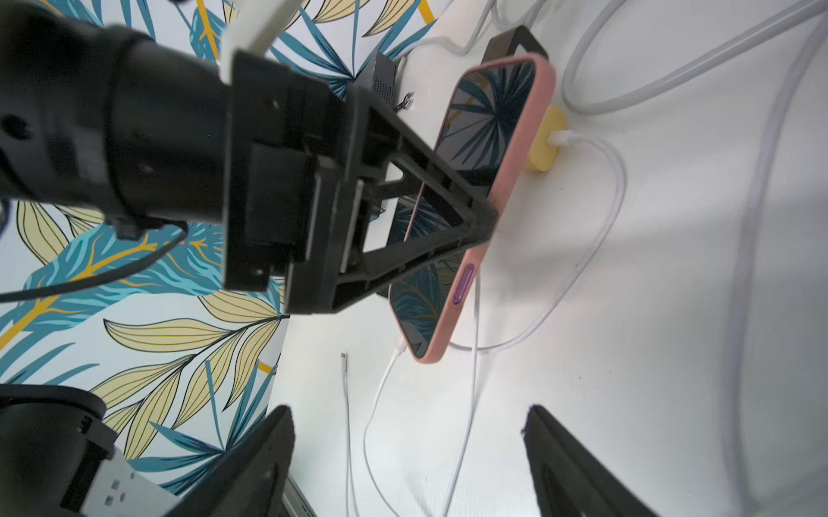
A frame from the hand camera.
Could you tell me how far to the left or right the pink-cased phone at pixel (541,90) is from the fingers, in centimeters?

right: 5.3 centimeters

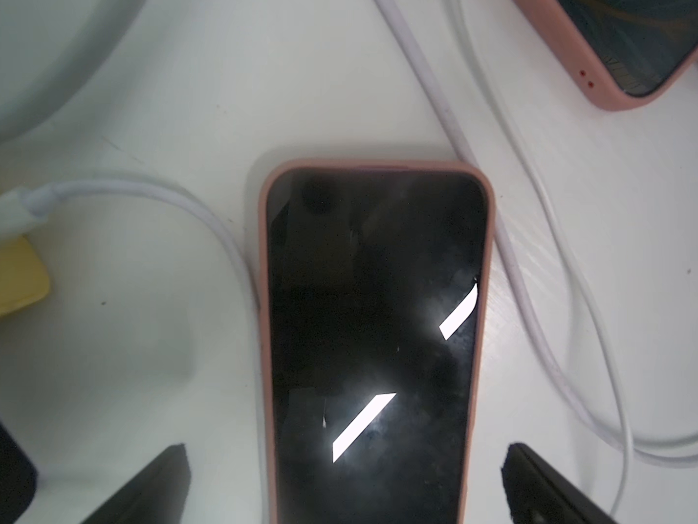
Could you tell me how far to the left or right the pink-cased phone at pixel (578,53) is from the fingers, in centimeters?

right: 7.1 centimeters

